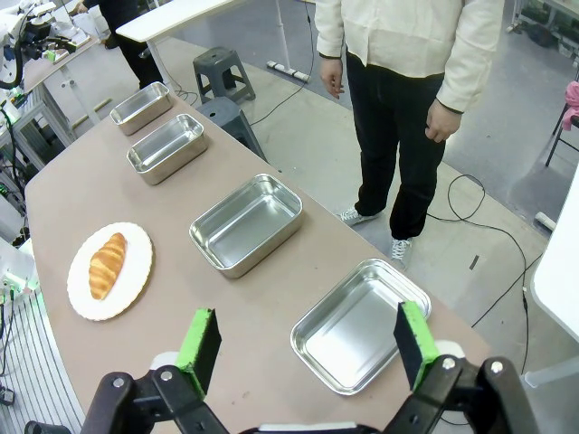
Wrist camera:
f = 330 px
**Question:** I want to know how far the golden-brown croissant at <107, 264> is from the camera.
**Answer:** 56.8 cm.

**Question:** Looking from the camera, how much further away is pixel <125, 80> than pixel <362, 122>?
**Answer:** 175.4 cm.

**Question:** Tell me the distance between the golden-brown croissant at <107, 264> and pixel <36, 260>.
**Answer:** 30.6 cm.

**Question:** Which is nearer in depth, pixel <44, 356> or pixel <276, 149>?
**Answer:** Pixel <44, 356>.

